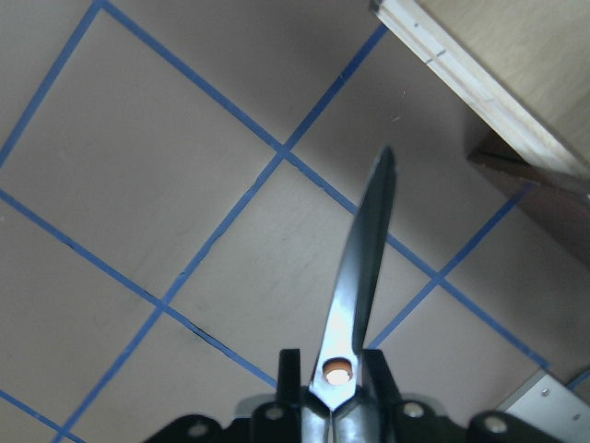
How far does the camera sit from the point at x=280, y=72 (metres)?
Around 0.452 metres.
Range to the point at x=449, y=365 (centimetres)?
Depth: 54.9 centimetres.
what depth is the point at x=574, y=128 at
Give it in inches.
Looks like 13.5 inches.
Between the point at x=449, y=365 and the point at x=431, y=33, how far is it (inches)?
I get 16.5 inches.
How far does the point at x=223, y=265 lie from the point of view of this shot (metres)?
Looks like 0.511 metres.
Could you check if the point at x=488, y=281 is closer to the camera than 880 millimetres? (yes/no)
Yes
